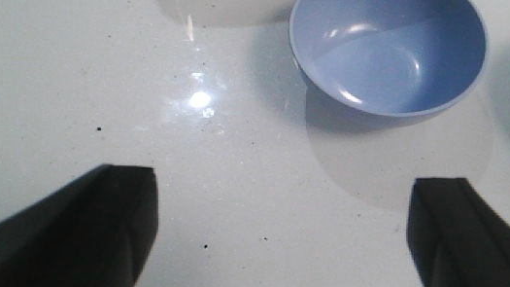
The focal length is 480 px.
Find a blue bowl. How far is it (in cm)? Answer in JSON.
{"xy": [389, 39], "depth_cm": 37.8}
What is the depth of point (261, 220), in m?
0.31
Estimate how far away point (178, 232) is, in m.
0.31
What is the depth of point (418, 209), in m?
0.10
